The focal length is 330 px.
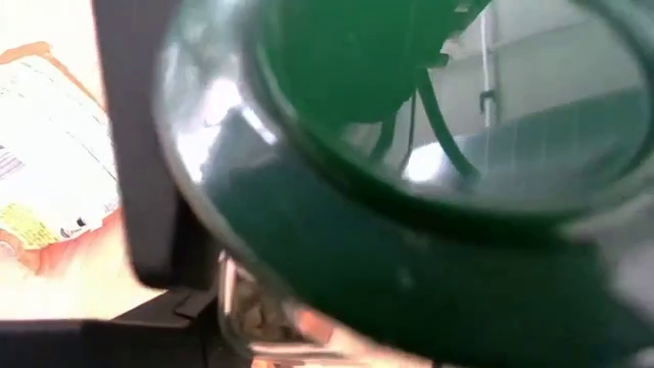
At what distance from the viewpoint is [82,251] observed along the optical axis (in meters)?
0.231

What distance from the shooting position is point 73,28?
280 millimetres

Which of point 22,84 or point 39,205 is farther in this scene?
point 22,84

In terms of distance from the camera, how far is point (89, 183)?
0.214m

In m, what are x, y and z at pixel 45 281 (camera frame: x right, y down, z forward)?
(-0.186, 0.062, 0.215)

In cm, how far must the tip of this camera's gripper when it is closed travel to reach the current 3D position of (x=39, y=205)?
20.4

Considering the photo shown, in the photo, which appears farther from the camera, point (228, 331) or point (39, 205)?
point (39, 205)

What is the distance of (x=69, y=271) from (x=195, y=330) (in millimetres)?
226

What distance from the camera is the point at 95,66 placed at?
0.279m

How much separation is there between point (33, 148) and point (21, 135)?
1.2cm

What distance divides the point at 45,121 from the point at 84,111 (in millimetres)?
23

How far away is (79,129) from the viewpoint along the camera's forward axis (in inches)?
8.75

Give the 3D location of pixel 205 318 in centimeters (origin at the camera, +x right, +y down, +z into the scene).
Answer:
(-2.4, 2.5, 6.3)

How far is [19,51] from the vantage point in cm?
24.4

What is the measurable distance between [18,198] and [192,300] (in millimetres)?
203

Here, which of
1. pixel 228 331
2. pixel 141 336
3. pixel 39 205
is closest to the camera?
pixel 141 336

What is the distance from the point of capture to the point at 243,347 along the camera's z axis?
8.2 centimetres

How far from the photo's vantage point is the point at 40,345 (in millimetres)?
36

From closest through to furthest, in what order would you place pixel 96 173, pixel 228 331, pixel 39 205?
1. pixel 228 331
2. pixel 39 205
3. pixel 96 173

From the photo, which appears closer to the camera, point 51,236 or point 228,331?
point 228,331

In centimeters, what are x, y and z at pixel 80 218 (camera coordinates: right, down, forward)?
(-15.9, 2.0, 20.8)

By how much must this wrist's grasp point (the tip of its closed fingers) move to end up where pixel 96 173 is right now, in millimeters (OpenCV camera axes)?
(-165, -28, 109)

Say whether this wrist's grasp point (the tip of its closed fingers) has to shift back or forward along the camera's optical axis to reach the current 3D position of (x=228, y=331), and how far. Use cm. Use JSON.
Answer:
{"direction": "back", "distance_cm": 3.7}

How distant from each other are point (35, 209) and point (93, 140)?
0.055 m

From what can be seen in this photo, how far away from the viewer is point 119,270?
0.785ft

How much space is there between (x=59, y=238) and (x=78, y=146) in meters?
0.061
